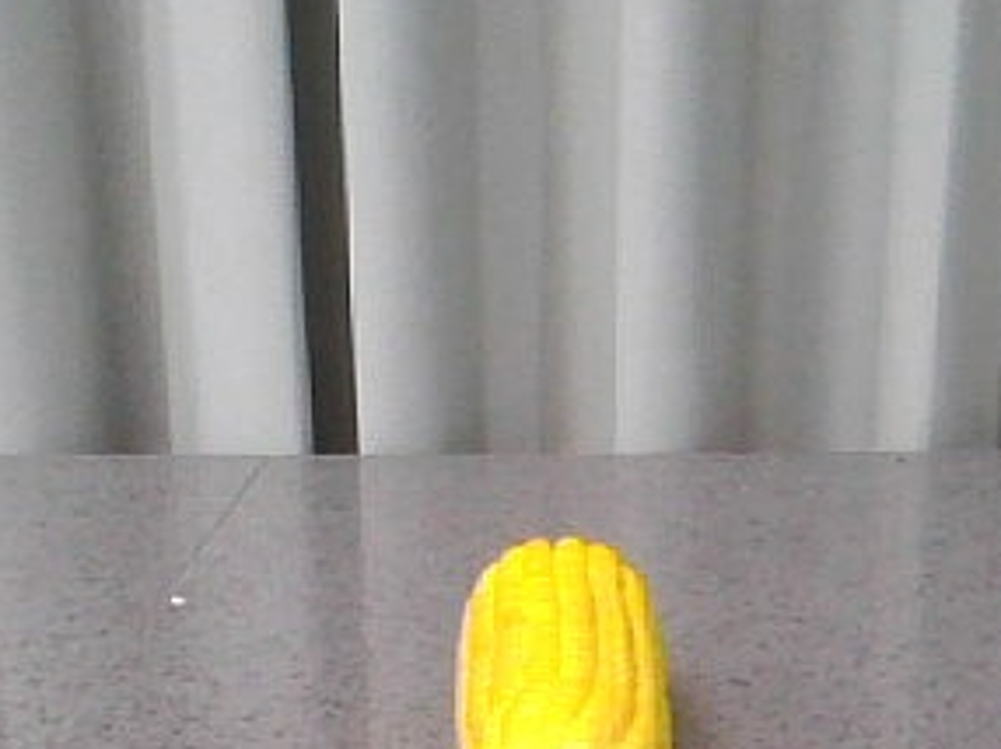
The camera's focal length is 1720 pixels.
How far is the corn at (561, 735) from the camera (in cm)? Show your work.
True size ≈ 4.6 cm
Edge pixels: (456, 735), (673, 735)
Size in pixels = 673 − 456 = 217 px
Depth = focal length × true size ÷ size in pixels = 1720 × 4.6 ÷ 217 = 36.5 cm
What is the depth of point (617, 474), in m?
0.72
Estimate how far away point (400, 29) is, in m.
0.71
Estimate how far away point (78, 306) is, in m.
0.77
